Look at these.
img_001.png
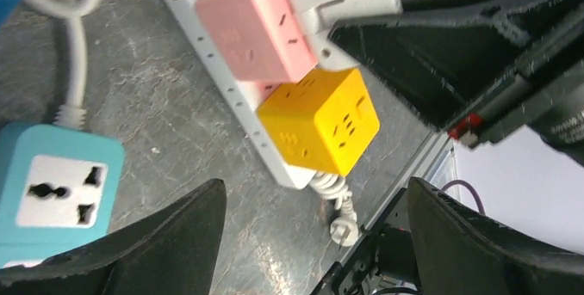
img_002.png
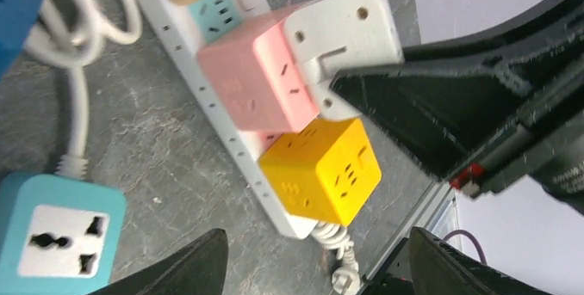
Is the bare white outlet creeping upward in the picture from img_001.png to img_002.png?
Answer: No.
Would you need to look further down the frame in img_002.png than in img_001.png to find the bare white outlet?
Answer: Yes.
